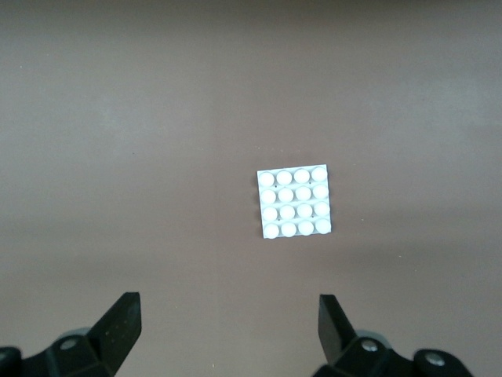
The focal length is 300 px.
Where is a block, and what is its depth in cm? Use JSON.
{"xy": [293, 192], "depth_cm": 56.0}
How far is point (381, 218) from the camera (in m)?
0.564
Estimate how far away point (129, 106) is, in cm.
55.8
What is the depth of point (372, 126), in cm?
54.5
